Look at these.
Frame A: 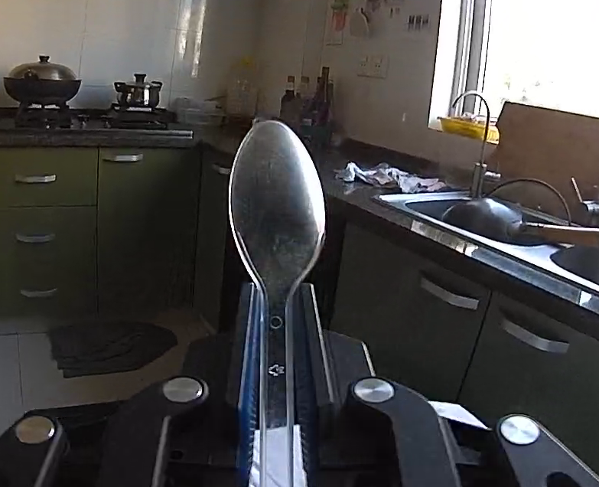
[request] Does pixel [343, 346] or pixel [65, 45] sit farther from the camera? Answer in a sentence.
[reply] Pixel [65, 45], it's more distant.
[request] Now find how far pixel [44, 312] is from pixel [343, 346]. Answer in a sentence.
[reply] That's roughly 186 cm.
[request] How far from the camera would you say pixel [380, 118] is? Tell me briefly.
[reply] Around 172 cm.
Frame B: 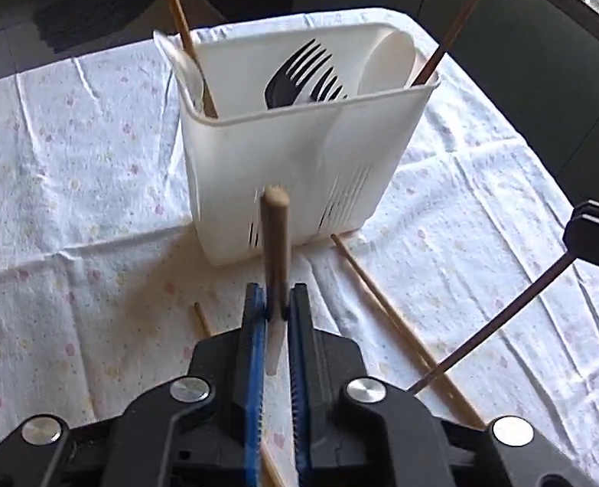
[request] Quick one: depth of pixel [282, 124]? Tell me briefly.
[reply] 23 cm or so.
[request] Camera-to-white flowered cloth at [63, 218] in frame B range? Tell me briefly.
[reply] About 35 cm from the camera.
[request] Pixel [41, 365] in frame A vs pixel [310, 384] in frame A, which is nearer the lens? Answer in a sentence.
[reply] It looks like pixel [310, 384] in frame A is nearer.
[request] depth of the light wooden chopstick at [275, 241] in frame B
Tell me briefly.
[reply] Looks like 10 cm.
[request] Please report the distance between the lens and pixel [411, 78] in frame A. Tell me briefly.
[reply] About 157 cm.
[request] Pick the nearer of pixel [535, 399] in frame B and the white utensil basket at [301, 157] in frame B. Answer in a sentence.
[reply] The closer one is the white utensil basket at [301, 157] in frame B.
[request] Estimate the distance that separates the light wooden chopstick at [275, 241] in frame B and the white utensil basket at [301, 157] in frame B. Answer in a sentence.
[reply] It's about 16 cm.
